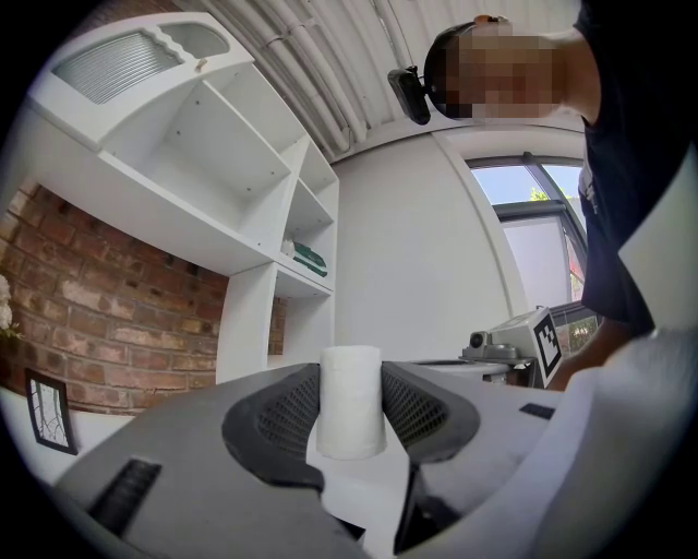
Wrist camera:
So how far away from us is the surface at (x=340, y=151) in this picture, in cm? 122.2
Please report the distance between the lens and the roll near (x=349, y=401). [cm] 9.2
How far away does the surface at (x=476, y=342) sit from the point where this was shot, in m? 0.156
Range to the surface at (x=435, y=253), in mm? 823
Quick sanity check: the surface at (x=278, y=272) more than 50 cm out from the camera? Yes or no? no
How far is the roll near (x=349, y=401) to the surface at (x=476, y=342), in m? 0.159
